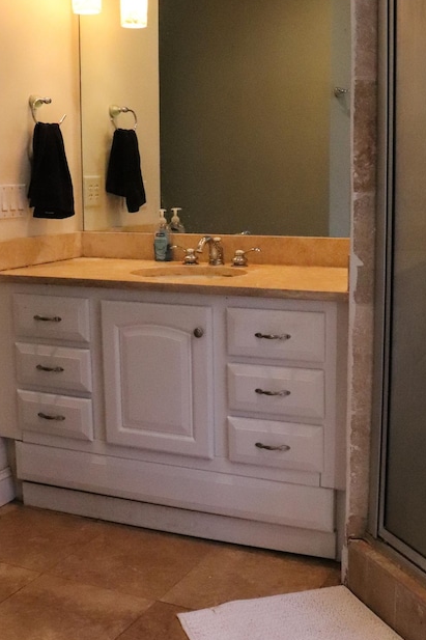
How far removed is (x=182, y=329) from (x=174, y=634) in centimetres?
92

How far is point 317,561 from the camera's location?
260 cm

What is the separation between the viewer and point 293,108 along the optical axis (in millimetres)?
2969

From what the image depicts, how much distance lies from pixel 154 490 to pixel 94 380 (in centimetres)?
42

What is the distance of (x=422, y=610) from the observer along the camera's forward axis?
2059mm

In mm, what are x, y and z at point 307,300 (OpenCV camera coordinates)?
(276, -58, 2464)

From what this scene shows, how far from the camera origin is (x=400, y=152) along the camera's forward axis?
2.16 metres

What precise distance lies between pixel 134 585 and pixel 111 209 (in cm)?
153

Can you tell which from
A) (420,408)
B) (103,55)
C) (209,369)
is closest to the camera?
(420,408)

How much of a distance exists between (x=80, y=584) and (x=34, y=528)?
0.46 m

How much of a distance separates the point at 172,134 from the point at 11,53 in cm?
65

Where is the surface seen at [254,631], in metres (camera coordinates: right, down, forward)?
(0.11, 0.82, 2.21)

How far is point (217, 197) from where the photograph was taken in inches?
124

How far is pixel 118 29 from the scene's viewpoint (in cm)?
327

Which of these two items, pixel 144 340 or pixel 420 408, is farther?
pixel 144 340

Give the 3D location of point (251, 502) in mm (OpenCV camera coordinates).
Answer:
(121, 574, 2652)

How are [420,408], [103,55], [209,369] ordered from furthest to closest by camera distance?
1. [103,55]
2. [209,369]
3. [420,408]

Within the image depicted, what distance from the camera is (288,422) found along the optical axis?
2.56 m

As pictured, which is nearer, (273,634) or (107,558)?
(273,634)

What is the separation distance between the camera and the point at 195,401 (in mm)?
2684

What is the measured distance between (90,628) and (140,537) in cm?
57

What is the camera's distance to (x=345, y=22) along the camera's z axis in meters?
2.85
